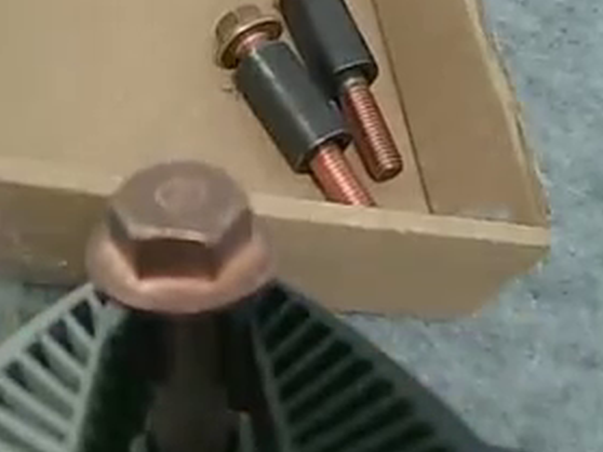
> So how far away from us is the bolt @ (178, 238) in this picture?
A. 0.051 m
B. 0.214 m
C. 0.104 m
C
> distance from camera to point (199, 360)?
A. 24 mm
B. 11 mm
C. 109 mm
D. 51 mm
C
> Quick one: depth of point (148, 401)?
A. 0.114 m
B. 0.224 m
A
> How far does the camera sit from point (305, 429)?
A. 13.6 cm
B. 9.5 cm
B
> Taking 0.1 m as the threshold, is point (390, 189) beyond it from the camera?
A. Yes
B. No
A
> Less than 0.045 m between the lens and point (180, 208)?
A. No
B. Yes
A
